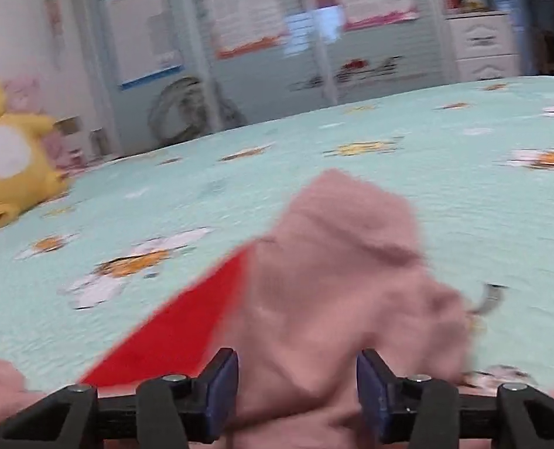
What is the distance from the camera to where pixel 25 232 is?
878mm

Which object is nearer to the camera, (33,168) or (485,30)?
(33,168)

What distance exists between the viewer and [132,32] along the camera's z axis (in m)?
2.341

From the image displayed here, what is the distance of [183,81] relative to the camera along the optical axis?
7.941 feet

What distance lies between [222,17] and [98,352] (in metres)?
2.343

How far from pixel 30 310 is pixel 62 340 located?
13.1 cm

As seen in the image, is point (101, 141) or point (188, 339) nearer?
point (188, 339)

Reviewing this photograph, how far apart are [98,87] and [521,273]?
2.689 m

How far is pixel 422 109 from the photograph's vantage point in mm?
1017

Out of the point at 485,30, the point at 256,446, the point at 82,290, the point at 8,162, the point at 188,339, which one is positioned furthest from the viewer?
the point at 485,30

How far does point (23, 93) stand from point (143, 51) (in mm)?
948

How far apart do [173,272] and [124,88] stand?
2.371 metres

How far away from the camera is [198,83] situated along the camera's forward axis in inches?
95.08

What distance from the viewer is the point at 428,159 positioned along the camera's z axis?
59.0 centimetres

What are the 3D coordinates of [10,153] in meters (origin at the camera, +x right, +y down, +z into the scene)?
(-0.832, -0.234, 1.171)

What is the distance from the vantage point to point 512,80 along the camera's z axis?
1.312 metres

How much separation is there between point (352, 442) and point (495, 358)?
120 mm

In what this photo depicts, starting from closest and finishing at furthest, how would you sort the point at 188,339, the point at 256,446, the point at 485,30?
the point at 256,446 < the point at 188,339 < the point at 485,30

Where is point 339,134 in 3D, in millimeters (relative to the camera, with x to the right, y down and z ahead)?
(133, -195, 918)

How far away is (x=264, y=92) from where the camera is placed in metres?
2.394

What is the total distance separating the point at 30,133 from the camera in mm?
1300

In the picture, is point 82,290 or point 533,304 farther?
point 82,290

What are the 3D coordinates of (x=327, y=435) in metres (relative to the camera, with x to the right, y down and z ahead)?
(0.015, 0.062, 0.118)
